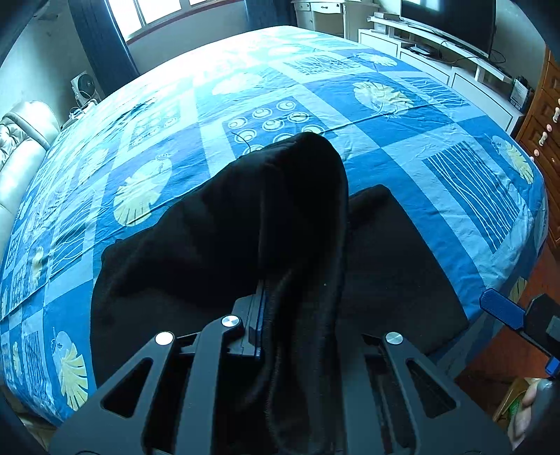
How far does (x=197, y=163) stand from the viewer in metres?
0.291

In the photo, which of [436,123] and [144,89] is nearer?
[436,123]

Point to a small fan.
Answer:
[83,87]

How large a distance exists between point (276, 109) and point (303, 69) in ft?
0.750

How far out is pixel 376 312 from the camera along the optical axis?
136mm

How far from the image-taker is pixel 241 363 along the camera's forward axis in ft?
0.215

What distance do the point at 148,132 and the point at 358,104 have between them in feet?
1.467

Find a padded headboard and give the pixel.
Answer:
(21, 150)

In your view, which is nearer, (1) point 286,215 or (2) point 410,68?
(1) point 286,215

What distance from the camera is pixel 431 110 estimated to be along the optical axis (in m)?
0.301

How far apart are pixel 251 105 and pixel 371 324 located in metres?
0.394

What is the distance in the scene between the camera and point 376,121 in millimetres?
287

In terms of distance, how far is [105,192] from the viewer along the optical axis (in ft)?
1.010

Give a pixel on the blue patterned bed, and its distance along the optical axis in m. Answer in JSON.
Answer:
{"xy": [402, 139], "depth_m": 0.261}

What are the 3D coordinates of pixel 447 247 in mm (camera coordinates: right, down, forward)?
(176, 23, 175)

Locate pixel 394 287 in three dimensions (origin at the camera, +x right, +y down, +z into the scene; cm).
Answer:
(8.9, 4.8, 14.4)

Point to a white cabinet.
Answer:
(425, 66)

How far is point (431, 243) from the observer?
0.596 feet

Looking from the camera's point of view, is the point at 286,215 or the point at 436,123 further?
the point at 436,123

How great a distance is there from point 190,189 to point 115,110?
803mm

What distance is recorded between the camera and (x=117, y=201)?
0.927 feet
